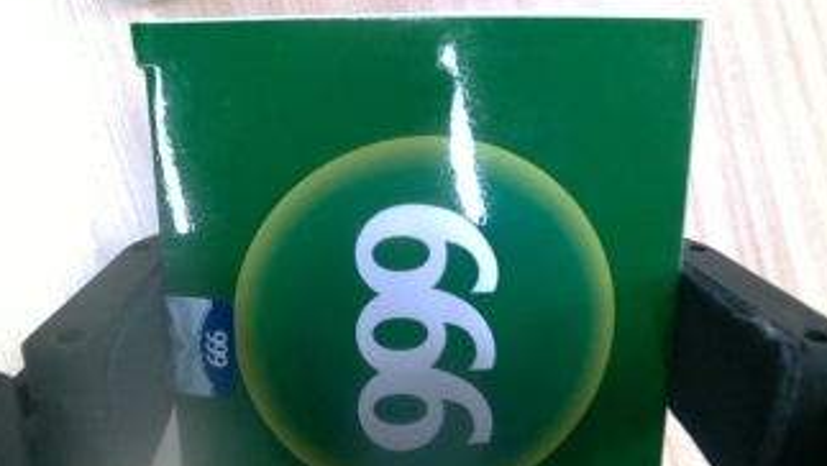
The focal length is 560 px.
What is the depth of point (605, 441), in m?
0.08
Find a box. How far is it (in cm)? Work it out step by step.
Position in the image: (423, 175)
Endpoints: (167, 273), (677, 273)
Size in the image = 677 - 167 = 510 px
True size ≈ 7.2 cm
Depth = focal length * true size / size in the image = 560 * 7.2 / 510 = 7.9 cm
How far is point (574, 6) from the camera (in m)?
0.17
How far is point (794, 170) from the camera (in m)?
0.17
